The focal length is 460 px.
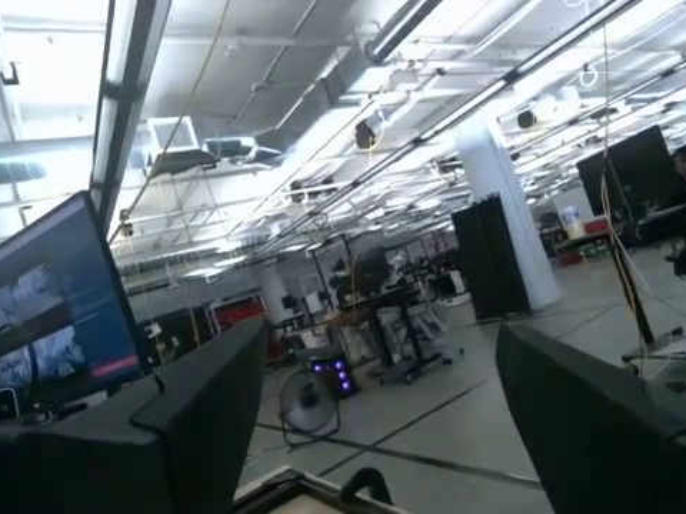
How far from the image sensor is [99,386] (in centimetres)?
105.1

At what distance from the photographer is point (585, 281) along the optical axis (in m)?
6.241

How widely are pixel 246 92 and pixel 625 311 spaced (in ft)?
14.233

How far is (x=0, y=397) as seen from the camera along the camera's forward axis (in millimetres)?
548

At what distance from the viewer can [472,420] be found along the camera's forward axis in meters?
3.471

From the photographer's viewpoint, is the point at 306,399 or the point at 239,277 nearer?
the point at 306,399

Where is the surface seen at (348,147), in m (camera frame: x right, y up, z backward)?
(0.063, 1.391, -5.928)

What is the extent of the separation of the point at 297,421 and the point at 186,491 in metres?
4.733

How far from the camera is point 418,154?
607.7 centimetres

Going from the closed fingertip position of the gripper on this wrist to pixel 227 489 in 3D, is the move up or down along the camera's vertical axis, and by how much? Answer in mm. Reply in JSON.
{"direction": "down", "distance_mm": 23}

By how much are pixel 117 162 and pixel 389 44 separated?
246.7 centimetres

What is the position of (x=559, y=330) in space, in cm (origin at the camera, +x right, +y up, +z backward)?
(226.8, -77.1, -487.3)

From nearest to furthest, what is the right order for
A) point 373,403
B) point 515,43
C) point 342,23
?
point 342,23, point 373,403, point 515,43

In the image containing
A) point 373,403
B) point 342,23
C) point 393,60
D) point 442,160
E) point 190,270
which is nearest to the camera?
point 342,23

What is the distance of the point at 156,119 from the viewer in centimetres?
431.9

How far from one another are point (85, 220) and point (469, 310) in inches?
229.66

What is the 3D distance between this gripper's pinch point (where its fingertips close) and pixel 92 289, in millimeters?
1086

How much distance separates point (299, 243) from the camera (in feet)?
19.571

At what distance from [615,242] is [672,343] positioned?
31.90 inches

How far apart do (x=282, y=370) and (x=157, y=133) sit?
3.095 m

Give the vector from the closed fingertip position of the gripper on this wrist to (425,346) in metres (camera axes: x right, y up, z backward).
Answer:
(1.024, -1.104, -5.754)

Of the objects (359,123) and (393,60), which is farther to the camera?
(359,123)

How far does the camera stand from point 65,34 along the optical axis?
325.5 centimetres

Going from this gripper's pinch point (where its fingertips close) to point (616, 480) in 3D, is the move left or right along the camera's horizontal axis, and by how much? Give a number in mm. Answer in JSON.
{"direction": "right", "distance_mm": 31}

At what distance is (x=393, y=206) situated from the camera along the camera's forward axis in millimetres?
6169

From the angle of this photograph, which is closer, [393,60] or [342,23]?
[342,23]

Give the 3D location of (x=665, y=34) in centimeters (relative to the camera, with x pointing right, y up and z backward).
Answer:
(366.4, 252.7, -528.3)
